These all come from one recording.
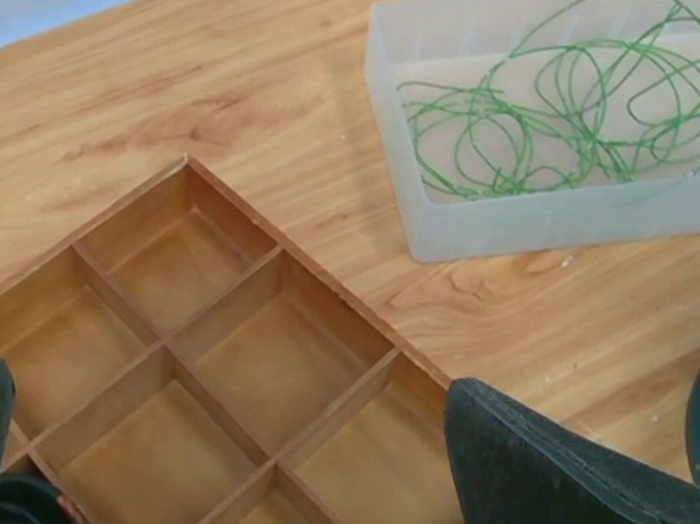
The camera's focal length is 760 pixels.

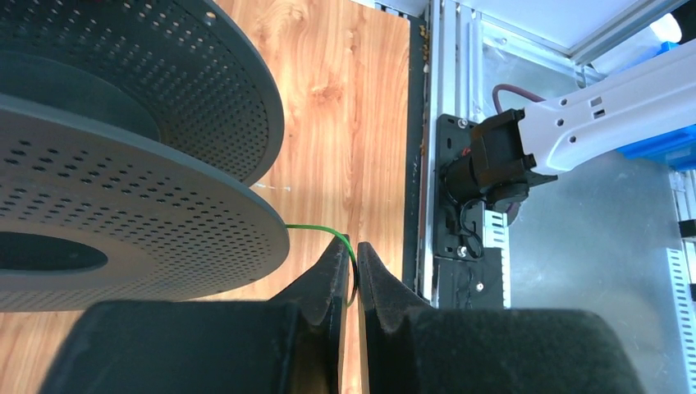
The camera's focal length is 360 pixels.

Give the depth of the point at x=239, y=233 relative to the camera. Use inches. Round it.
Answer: 5
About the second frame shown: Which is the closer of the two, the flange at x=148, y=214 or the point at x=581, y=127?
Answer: flange at x=148, y=214
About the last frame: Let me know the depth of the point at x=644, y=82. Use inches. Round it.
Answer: 10
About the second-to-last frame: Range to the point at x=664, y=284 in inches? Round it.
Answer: 19
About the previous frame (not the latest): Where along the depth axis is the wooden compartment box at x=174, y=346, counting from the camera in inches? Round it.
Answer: 15
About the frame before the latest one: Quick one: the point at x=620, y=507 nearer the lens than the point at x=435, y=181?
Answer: yes
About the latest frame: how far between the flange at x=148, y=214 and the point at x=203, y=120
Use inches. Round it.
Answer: 3
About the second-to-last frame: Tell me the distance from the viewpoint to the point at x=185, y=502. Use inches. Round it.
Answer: 15
